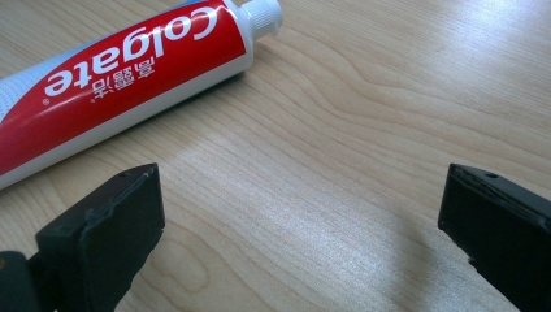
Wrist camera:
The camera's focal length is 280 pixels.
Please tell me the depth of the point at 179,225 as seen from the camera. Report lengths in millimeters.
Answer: approx. 110 millimeters
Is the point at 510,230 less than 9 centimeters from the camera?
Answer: yes
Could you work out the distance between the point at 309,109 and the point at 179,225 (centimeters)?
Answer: approx. 8 centimeters
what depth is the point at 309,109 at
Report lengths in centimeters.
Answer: approx. 14 centimeters
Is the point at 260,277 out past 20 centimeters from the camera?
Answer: no
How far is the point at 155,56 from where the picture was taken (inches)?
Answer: approx. 4 inches
